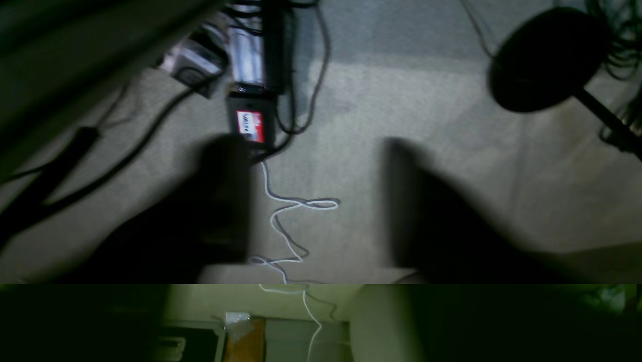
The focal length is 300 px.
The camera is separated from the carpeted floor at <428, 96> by 0.65 m.
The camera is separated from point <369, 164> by 0.77 m.
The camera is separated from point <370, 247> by 0.98 m.
